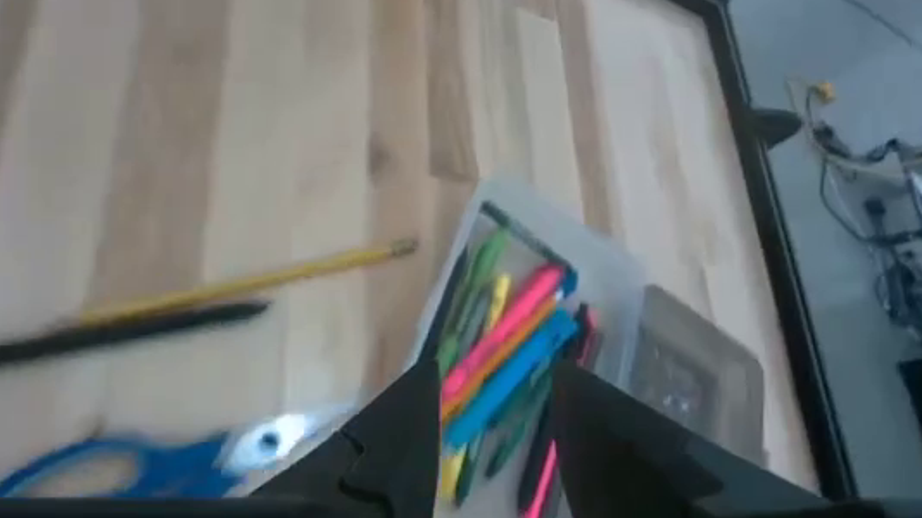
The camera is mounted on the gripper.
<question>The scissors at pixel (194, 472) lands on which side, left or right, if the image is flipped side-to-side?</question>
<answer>Right</answer>
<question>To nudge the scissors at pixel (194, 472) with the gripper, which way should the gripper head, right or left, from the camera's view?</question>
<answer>Left</answer>
